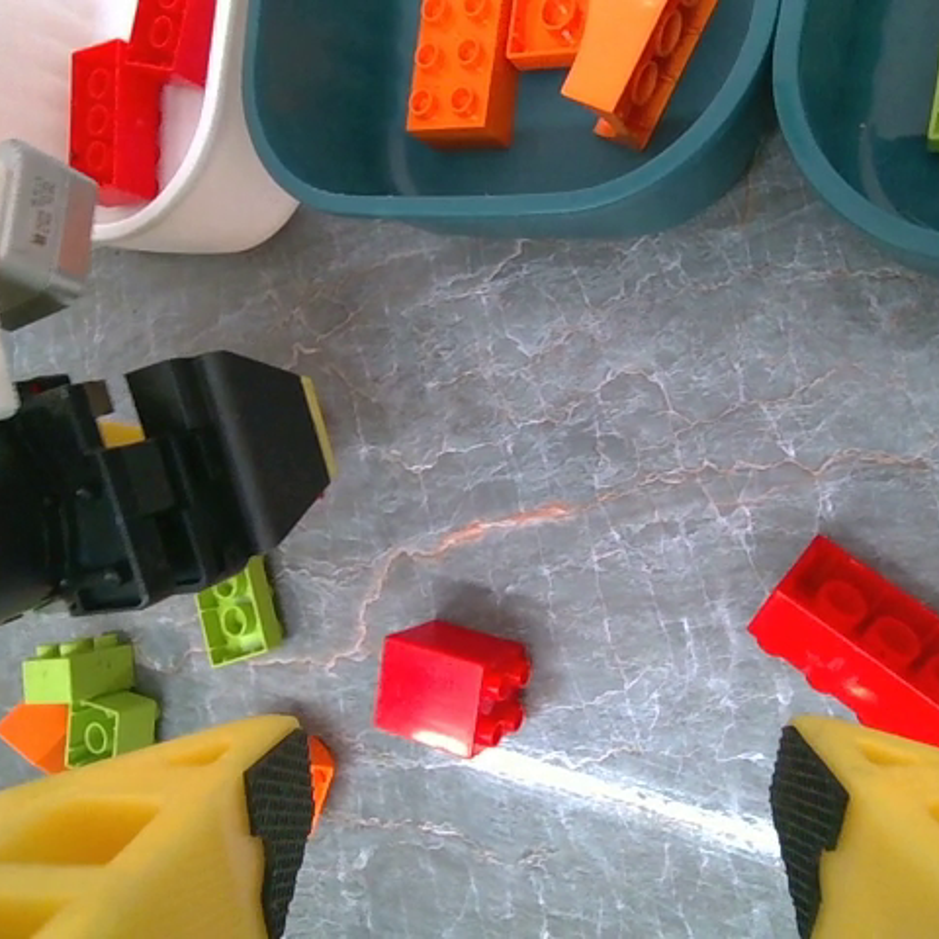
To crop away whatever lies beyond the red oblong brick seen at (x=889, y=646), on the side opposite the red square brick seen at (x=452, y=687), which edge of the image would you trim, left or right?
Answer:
Right
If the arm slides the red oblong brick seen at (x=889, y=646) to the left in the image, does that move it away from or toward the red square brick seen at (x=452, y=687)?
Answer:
Toward
